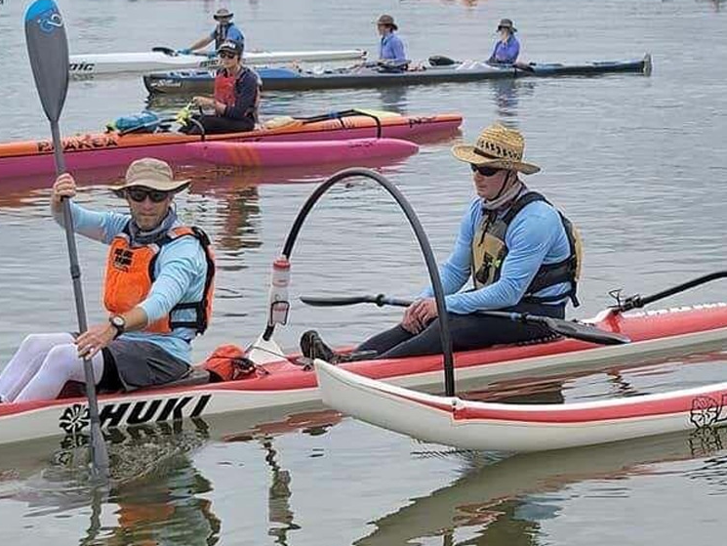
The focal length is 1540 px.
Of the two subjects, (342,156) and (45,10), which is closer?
(45,10)

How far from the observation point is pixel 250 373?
28.3 ft

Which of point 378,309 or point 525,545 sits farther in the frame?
point 378,309

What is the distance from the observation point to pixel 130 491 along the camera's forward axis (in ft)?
24.6

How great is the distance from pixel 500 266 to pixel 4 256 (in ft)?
21.8

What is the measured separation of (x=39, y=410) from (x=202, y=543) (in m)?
1.34

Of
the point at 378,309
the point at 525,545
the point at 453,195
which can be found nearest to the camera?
the point at 525,545

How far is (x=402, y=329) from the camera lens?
889 centimetres

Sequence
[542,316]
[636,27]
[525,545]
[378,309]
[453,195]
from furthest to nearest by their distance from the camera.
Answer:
[636,27] > [453,195] > [378,309] > [542,316] > [525,545]

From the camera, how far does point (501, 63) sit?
89.2 feet

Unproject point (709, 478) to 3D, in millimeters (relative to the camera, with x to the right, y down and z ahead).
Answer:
(1766, 1045, 7866)

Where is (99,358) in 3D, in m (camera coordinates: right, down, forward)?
(-1.33, 0.43, 7.78)

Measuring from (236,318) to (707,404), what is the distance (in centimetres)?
406

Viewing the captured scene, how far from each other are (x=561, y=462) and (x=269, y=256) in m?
6.15

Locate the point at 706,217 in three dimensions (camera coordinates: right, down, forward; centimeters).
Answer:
(342, -56, 1540)

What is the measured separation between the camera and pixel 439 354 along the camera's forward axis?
881cm

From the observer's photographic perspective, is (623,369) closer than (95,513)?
No

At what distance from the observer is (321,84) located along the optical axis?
26.0 meters

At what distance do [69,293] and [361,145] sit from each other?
23.1 ft

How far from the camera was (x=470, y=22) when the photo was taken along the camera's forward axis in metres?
44.2

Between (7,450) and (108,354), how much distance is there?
0.71 metres

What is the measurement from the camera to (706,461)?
26.6ft

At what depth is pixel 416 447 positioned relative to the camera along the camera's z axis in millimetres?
8275
